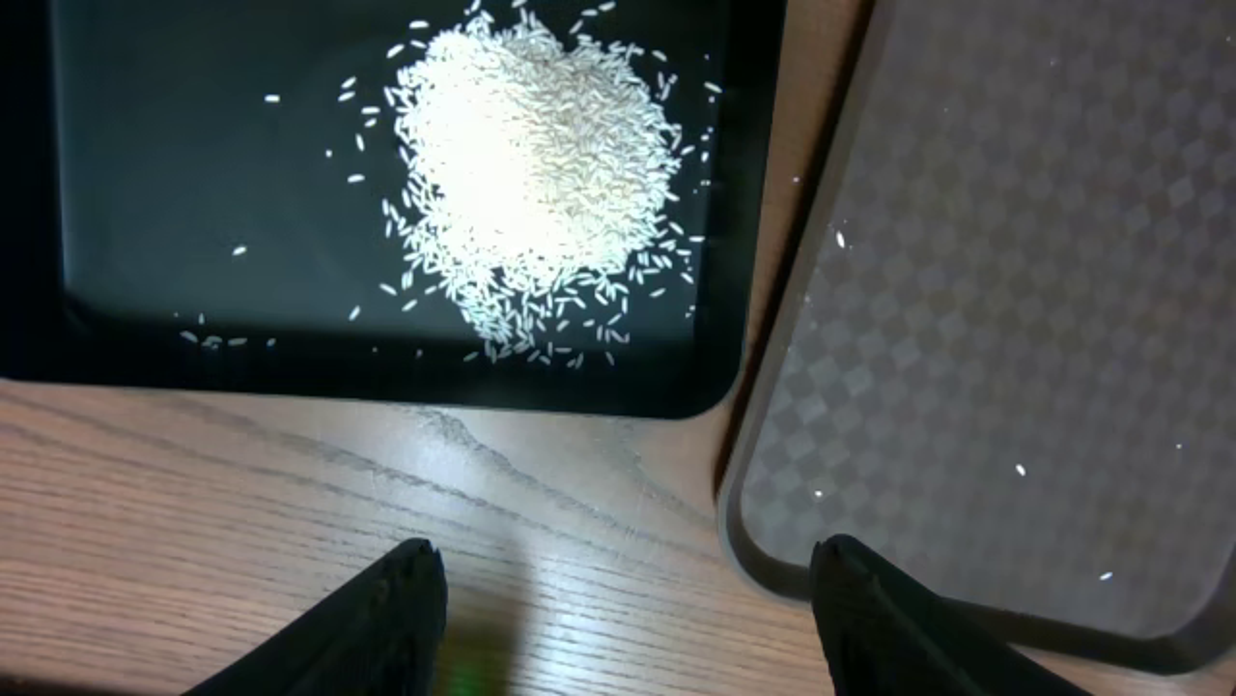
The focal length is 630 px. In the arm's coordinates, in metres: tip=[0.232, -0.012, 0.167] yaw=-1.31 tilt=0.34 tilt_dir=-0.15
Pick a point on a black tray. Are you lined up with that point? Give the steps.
Black tray: pixel (178, 171)
Spot straight below the gripper: (562, 368)
Error right in the picture ≈ -0.146 m
Error up in the picture ≈ 0.078 m
Picture right, in the arm's axes = (cos(yaw), sin(yaw)) = (cos(-1.31), sin(-1.31)) = (0.258, -0.966)
Picture up, in the arm's axes = (-sin(yaw), cos(yaw)) = (0.966, 0.258)
Move = error right × picture right + error up × picture up = -0.146 × (0.258, -0.966) + 0.078 × (0.966, 0.258) = (0.038, 0.161) m
Target = tip + move = (0.232, -0.012) + (0.038, 0.161) = (0.270, 0.149) m
Distance to move = √(0.038² + 0.161²) = 0.165 m
Lined up (within 0.02 m)? 0.165 ≥ 0.02, so no
